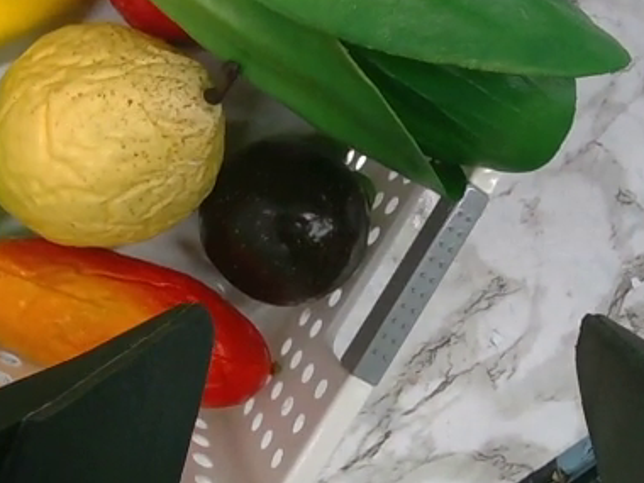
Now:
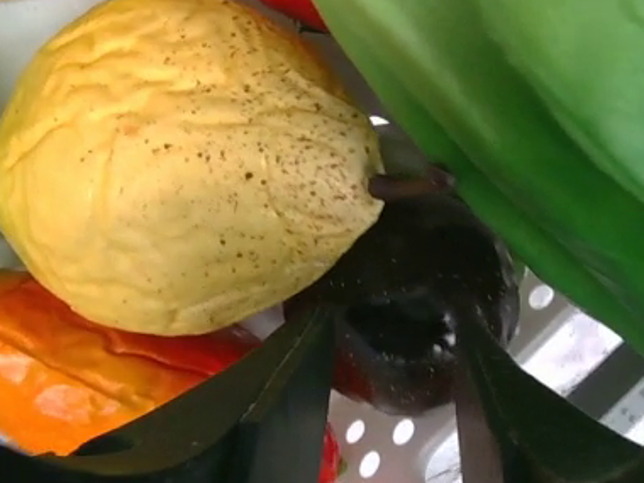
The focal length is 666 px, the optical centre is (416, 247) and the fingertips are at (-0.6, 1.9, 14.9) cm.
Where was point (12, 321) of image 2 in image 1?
[10, 259]
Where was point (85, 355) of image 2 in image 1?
[62, 276]
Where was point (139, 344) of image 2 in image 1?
[99, 266]
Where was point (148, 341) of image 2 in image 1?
[105, 262]
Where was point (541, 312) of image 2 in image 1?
[391, 213]
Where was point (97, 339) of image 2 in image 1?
[70, 268]
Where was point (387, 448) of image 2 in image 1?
[306, 343]
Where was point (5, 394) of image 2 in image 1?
[11, 309]
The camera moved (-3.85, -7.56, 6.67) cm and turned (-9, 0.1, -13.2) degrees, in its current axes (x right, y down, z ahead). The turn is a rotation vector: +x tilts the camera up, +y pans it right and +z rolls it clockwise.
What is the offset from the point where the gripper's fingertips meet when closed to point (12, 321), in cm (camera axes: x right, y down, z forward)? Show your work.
In image 1: (10, 259)
Lens distortion: small
Without the rotation = (10, 259) rotated by (9, -0.1, 13.2) degrees = (20, 59)
Disparity in y = 59 - 321 = -262 px
Pixels from centre = 59 - 247 = -188 px
Depth = (focal length * move down - pixels from centre * move ahead) / disparity = (666 * (-7.56) - (-188) * 6.67) / (-262) = (-5034.96 - (-1253.96)) / (-262) = -3781 / (-262) = 14.4 cm
Right of the camera = (x - centre x) * depth / focal length = (12 - 416) * 14.4 / 666 = -8.7 cm
Down from the camera = (y - centre y) * depth / focal length = (321 - 247) * 14.4 / 666 = 1.6 cm
From the fingertips = (right, down, depth) - fingertips = (-8.7, 1.6, 14.4) - (-0.6, 1.9, 14.9) = (-8.1, -0.3, -0.5) cm
Between the fingers? no
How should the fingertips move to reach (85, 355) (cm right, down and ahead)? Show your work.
In image 1: (62, 276)
Lens distortion: small
Without the rotation = (62, 276) rotated by (9, -0.1, 13.2) degrees = (70, 88)
Disparity in y = 88 - 355 = -267 px
Pixels from centre = 88 - 247 = -159 px
Depth = (focal length * move down - pixels from centre * move ahead) / disparity = (666 * (-7.56) - (-159) * 6.67) / (-267) = (-5034.96 - (-1060.53)) / (-267) = -3974.43 / (-267) = 14.9 cm
Right of the camera = (x - centre x) * depth / focal length = (85 - 416) * 14.9 / 666 = -7.4 cm
Down from the camera = (y - centre y) * depth / focal length = (355 - 247) * 14.9 / 666 = 2.4 cm
From the fingertips = (right, down, depth) - fingertips = (-7.4, 2.4, 14.9) - (-0.6, 1.9, 14.9) = (-6.8, 0.5, 0.0) cm
Between the fingers? no
